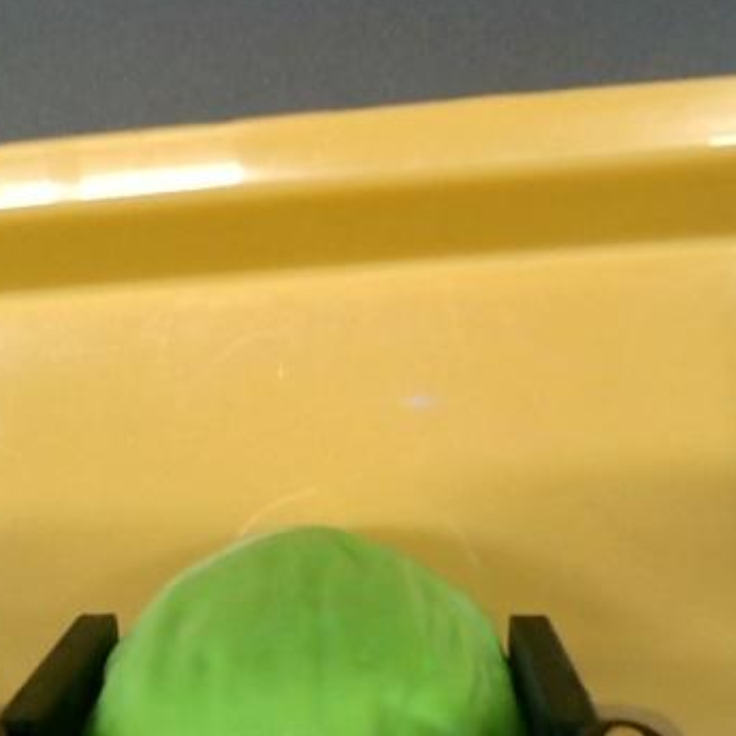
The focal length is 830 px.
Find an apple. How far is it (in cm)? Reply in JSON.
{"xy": [299, 713], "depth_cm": 11.1}
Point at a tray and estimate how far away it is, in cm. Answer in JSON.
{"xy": [368, 214], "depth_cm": 15.7}
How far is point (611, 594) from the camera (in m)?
0.168
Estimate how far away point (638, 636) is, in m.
0.168
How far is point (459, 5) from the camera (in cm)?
17.3
